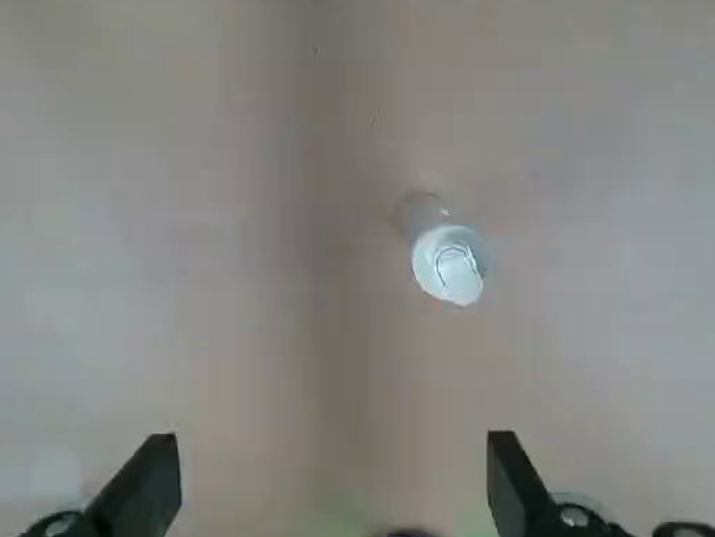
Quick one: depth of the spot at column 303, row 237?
64.2 cm
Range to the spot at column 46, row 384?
71.0 cm
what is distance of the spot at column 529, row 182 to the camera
61.1 cm
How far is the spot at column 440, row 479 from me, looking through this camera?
71.2 cm
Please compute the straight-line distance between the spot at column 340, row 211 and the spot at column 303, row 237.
5.5 cm
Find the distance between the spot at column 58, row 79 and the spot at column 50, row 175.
11.4 cm
